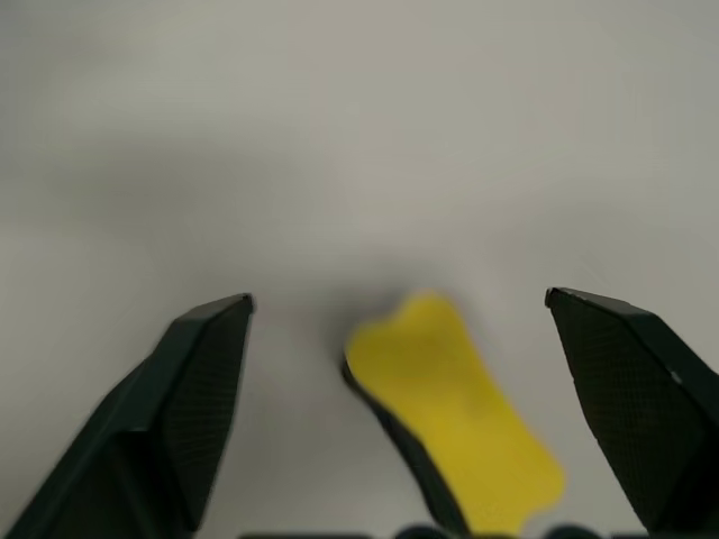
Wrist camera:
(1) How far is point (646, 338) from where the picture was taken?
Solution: 71 millimetres
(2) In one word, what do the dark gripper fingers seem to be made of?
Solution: Plastic
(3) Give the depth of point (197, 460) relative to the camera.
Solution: 70 millimetres
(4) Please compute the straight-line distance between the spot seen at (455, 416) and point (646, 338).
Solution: 73 millimetres
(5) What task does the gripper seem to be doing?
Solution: Reaching for a yellow and black object
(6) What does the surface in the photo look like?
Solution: It is a plain, pale grey or off-white surface.
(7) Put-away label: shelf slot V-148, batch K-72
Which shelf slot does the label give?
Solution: V-148
